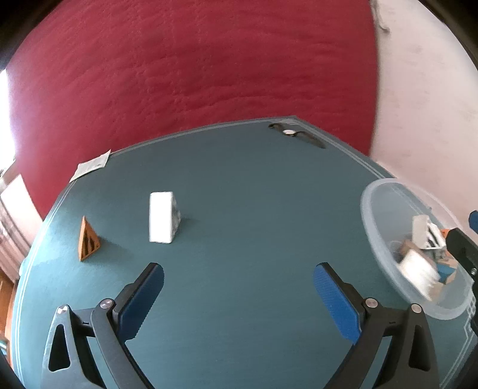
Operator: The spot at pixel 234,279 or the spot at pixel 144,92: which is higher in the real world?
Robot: the spot at pixel 144,92
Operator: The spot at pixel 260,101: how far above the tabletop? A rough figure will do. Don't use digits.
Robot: two inches
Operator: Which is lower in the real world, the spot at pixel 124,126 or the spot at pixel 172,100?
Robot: the spot at pixel 124,126
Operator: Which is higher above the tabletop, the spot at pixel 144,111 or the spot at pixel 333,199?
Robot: the spot at pixel 144,111
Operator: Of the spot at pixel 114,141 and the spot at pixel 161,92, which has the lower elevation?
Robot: the spot at pixel 114,141
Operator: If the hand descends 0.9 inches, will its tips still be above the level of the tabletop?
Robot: yes
